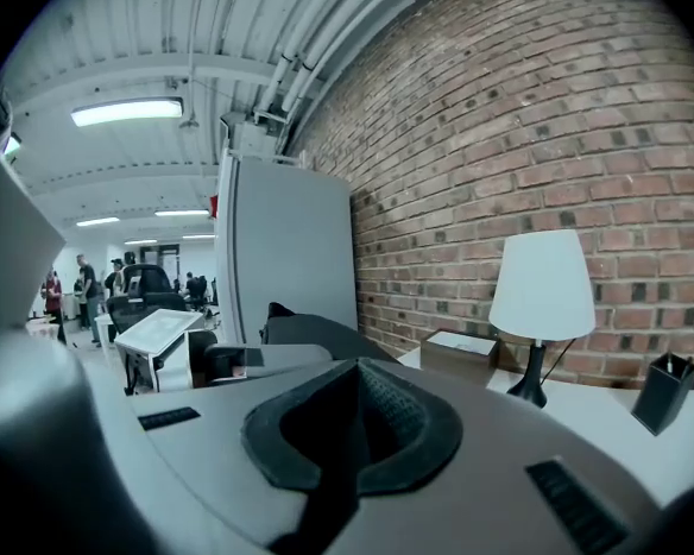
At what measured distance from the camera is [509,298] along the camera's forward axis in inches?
9.68

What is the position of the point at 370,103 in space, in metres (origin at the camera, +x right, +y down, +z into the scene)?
(0.107, -0.902, 0.702)

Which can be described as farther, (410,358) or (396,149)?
(396,149)

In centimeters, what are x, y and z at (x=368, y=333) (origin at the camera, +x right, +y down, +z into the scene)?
(11.0, 28.6, 89.0)

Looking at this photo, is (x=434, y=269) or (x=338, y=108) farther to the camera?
(x=338, y=108)

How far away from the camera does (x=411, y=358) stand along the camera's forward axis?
1.854 ft

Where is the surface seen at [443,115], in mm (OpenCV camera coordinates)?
(323, -552, 431)

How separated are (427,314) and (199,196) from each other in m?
4.338

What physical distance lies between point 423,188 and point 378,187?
0.241 m

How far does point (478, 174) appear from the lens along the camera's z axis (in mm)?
395

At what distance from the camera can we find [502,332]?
391 millimetres

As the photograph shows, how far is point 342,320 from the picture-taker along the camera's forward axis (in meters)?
0.802

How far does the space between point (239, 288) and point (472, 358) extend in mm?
713

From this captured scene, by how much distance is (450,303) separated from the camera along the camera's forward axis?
0.522 m

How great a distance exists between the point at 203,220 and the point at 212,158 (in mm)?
1573

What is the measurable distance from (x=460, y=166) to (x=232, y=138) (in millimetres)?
2345

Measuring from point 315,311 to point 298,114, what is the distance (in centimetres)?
205.2

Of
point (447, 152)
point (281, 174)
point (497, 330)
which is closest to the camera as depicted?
point (497, 330)

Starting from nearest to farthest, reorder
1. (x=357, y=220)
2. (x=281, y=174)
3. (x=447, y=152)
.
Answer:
(x=447, y=152) → (x=281, y=174) → (x=357, y=220)

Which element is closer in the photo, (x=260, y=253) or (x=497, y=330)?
(x=497, y=330)

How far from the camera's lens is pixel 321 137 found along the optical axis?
1157 millimetres

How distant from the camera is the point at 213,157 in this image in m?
2.100

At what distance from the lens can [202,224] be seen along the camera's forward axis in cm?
320.3
